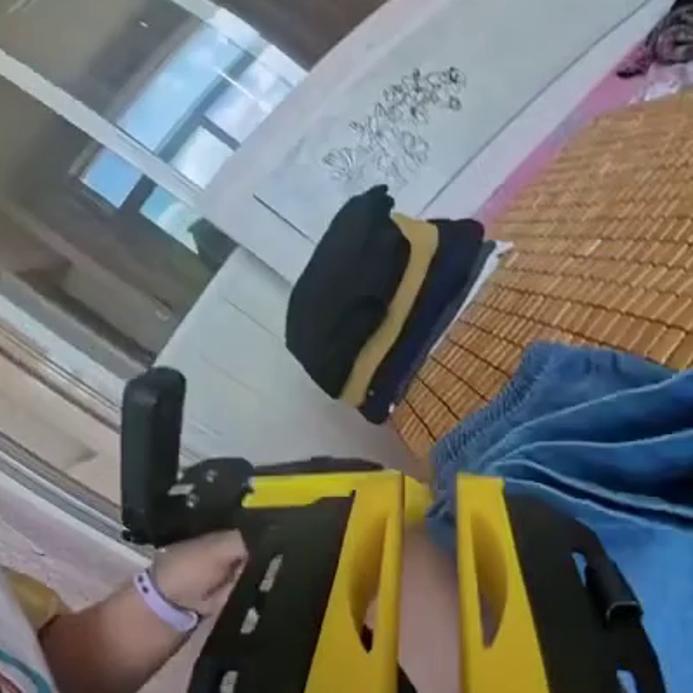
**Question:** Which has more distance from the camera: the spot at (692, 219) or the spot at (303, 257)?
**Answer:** The spot at (303, 257).

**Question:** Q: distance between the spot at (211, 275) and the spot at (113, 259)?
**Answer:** 1.2 feet.

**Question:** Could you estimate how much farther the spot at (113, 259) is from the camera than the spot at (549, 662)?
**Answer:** 5.2 feet.

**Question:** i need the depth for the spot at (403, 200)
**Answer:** 4.8 feet.

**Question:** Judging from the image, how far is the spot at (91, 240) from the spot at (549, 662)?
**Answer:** 6.1 feet.

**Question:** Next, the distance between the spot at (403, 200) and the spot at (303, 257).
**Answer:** 1.1 feet.

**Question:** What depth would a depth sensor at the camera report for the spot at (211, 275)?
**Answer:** 5.5 feet.

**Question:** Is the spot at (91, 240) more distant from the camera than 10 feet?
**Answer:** No.

